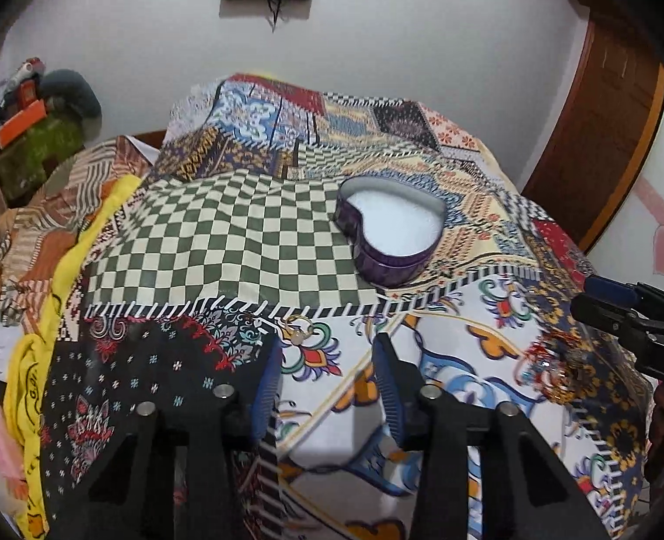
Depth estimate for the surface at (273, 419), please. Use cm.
around 12.1 cm

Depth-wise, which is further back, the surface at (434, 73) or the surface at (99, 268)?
the surface at (434, 73)

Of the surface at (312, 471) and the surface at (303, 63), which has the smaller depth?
the surface at (312, 471)

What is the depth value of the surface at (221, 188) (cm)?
around 24.0 cm

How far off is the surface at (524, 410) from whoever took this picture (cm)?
around 10.8 cm

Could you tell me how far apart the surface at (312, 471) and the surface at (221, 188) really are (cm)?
around 24.6 cm

